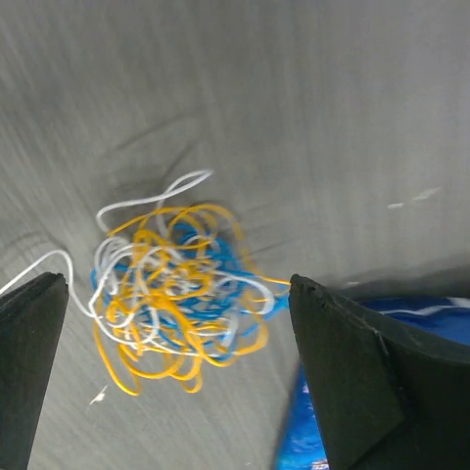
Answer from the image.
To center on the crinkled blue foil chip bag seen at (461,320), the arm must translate right.
